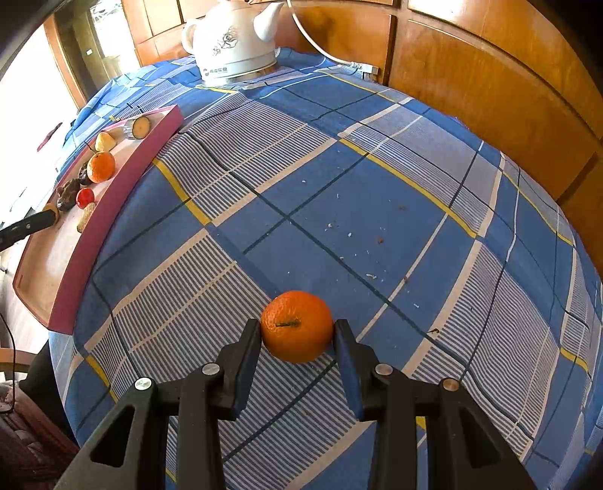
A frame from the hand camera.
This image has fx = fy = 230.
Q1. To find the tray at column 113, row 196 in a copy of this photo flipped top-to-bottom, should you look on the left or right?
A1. left

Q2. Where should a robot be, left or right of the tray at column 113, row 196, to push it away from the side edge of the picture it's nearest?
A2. left

